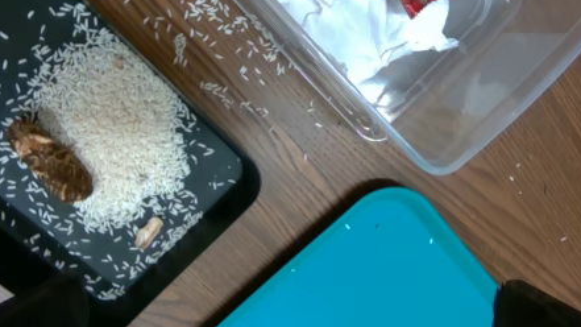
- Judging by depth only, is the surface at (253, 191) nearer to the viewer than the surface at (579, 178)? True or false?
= True.
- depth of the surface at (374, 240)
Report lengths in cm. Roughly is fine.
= 38
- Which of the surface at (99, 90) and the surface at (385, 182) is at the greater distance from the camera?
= surface at (385, 182)
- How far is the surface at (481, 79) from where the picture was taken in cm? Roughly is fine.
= 33
